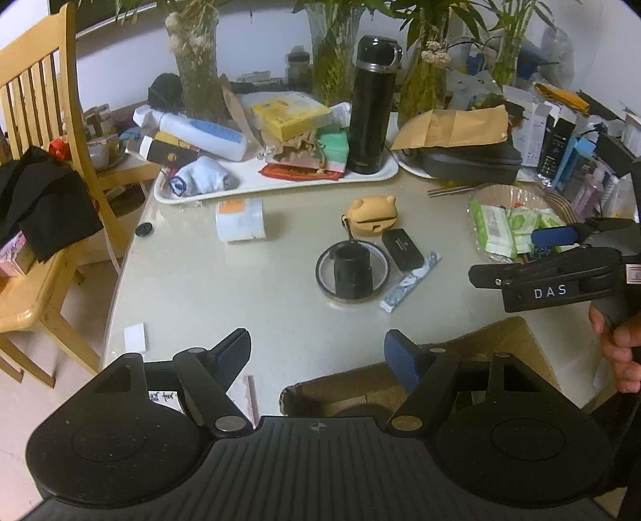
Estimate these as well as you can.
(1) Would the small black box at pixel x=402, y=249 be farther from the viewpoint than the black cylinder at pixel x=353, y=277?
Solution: yes
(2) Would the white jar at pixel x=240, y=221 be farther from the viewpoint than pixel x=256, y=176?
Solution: no
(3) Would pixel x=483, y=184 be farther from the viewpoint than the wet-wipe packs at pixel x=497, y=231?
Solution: yes
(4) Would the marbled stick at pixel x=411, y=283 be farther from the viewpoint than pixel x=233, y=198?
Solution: no
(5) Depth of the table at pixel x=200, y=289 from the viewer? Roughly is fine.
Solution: 0.34m, roughly.
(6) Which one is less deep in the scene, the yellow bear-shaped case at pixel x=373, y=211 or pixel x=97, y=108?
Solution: The closer one is the yellow bear-shaped case at pixel x=373, y=211.
